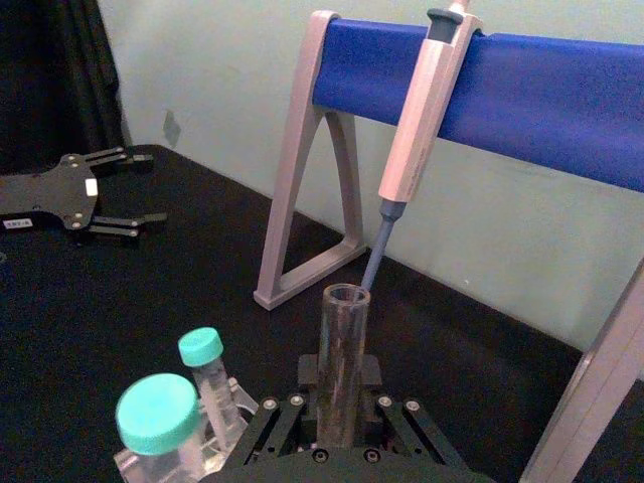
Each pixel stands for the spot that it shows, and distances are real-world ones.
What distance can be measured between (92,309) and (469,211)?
0.408 meters

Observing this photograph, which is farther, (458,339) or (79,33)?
(79,33)

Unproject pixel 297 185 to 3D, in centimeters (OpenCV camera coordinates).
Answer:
(-2.1, -5.2, 37.1)

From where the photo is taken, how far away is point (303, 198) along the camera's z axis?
59.0 cm

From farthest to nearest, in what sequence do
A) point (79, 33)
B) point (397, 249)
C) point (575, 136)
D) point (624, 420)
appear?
point (79, 33) → point (397, 249) → point (624, 420) → point (575, 136)

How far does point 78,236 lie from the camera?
0.321 m

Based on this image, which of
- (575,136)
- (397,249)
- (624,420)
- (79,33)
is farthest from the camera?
(79,33)

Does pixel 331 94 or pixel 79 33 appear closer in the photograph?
pixel 331 94

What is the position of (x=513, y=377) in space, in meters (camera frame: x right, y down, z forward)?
(0.174, 0.122, 0.352)

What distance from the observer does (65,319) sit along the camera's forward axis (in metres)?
0.398

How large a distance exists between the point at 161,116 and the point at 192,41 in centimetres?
21.2

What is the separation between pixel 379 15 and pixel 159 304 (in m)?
0.378

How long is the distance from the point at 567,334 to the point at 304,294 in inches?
10.66

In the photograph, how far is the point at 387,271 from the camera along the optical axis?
48.2 centimetres

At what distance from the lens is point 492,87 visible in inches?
9.57

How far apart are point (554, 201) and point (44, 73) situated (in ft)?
3.089

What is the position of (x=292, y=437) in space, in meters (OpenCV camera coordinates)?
(-0.009, 0.062, 0.125)

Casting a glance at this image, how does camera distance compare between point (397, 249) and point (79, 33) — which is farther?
point (79, 33)

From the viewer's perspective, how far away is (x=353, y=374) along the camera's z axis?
0.141m

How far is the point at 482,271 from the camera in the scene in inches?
16.93

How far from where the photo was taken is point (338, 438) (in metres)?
0.144

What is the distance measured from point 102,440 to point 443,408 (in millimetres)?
268

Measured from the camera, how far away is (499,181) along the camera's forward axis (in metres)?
0.381
